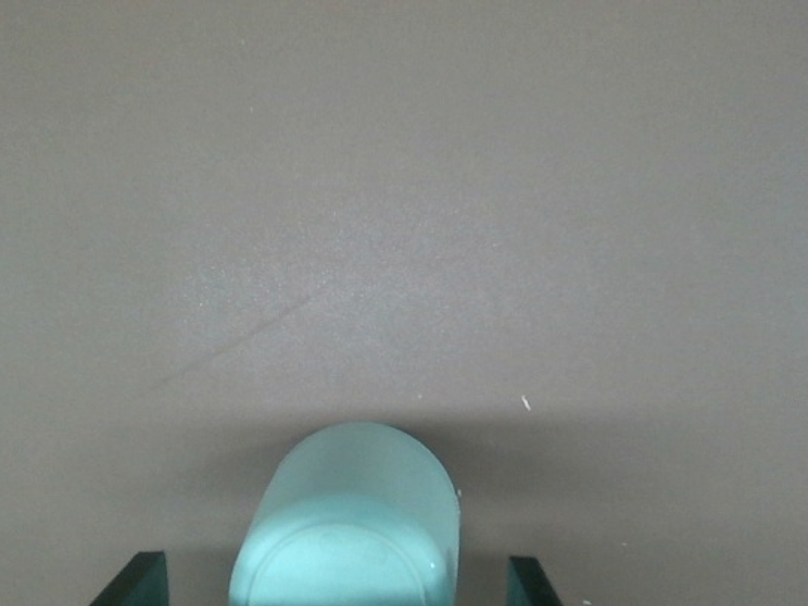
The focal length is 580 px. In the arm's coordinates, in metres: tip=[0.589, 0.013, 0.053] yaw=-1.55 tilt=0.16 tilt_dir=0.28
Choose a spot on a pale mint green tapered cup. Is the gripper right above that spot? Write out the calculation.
Pale mint green tapered cup: at (345, 573)
Where the gripper would land: (342, 570)
Offset right in the image ≈ 0.003 m
Offset up in the image ≈ 0.008 m
Image right, in the arm's axes = (cos(yaw), sin(yaw)) = (cos(-1.55), sin(-1.55)) = (0.021, -1.000)
Image up, in the arm's axes = (-sin(yaw), cos(yaw)) = (1.000, 0.021)
Move = offset right × image right + offset up × image up = 0.003 × (0.021, -1.000) + 0.008 × (1.000, 0.021) = (0.008, -0.003) m
New position = tip + move = (0.589, 0.013) + (0.008, -0.003) = (0.597, 0.010) m
Length of the move = √(0.008² + (-0.003)²) = 0.009 m
Lined up (within 0.02 m)? 0.009 < 0.02, so yes
